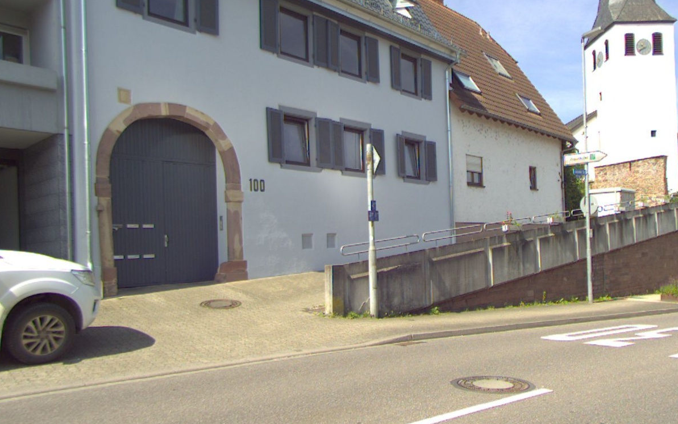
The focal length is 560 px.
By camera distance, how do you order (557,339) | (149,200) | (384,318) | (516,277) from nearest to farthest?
(557,339) < (384,318) < (149,200) < (516,277)

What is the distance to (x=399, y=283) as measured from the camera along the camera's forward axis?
469 inches

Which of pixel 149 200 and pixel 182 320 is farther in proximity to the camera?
pixel 149 200

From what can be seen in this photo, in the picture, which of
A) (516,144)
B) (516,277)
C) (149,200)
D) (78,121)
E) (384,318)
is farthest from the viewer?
(516,144)

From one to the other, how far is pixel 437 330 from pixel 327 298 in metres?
2.20

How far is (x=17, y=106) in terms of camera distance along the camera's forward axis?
35.1 feet

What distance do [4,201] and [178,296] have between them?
5505 millimetres

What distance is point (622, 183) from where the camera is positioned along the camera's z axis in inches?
1491

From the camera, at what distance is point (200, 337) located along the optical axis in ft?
28.1

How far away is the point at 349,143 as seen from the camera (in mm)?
17348

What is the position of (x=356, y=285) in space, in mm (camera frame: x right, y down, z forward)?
(359, 1394, 11028)

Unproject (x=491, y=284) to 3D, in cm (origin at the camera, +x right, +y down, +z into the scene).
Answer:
(405, 185, 1463)

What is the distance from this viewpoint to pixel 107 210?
11.6 m

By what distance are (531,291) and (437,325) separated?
7.30 metres

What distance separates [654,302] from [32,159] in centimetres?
1674

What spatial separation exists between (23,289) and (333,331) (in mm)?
4465

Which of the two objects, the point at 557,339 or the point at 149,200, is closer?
the point at 557,339

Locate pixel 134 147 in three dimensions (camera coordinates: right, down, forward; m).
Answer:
(-4.53, -1.36, 12.75)

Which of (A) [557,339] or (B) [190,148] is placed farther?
(B) [190,148]

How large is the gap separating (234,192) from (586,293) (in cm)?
1126

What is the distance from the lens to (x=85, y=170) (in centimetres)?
1136

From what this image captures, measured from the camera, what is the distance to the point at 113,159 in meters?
12.4

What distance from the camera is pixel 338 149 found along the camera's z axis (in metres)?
16.4
